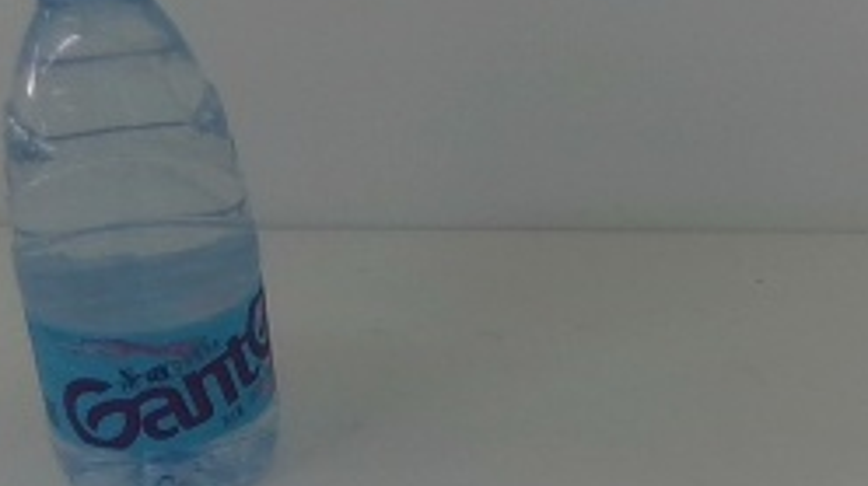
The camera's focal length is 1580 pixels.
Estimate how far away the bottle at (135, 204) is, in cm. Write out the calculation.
Real size ~ 6.1 cm
Edge pixels: (12, 220), (242, 191)
Size in the image = sqrt((242 - 12)**2 + (220 - 191)**2) = 232 px
Distance = focal length * real size / size in the image = 1580 * 6.1 / 232 = 41.5 cm
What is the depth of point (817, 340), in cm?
56.6
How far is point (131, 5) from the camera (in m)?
0.412
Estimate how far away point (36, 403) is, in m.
0.519
